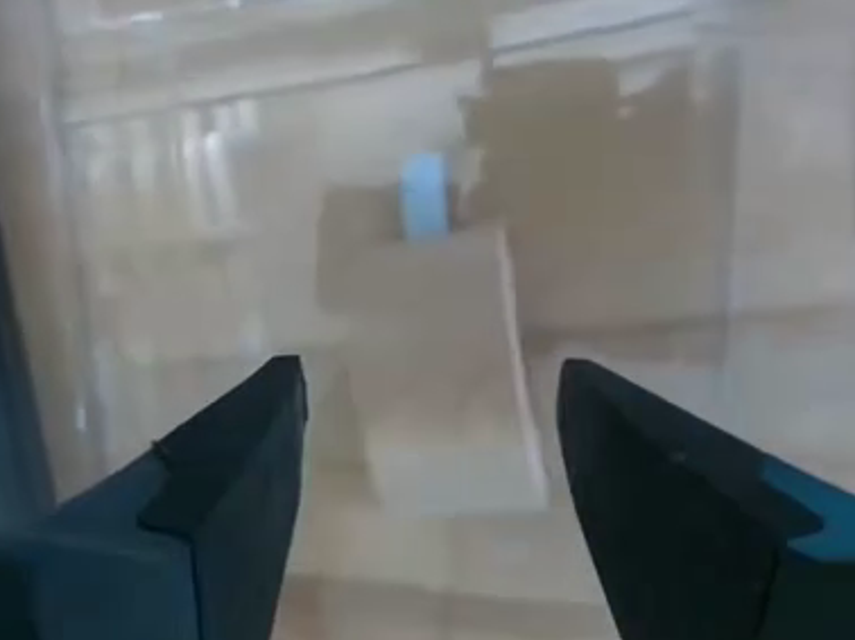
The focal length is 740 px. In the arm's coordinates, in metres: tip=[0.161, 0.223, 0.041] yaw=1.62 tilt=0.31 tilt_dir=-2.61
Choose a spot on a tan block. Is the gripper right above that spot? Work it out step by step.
Tan block: at (448, 362)
Going straight down, the gripper lands at: (441, 345)
Gap right in the image ≈ 0.002 m
Gap up in the image ≈ -0.003 m
Image right, in the arm's axes = (cos(yaw), sin(yaw)) = (cos(1.62), sin(1.62)) = (-0.049, 0.999)
Image up, in the arm's axes = (-sin(yaw), cos(yaw)) = (-0.999, -0.049)
Move = gap right * image right + gap up * image up = 0.002 * (-0.049, 0.999) + (-0.003) * (-0.999, -0.049) = (0.003, 0.002) m
Goal = tip + move = (0.161, 0.223) + (0.003, 0.002) = (0.164, 0.225) m
Length of the move = sqrt(0.003^2 + 0.002^2) = 0.004 m
Lined up (within 0.02 m)? 0.004 < 0.02, so yes
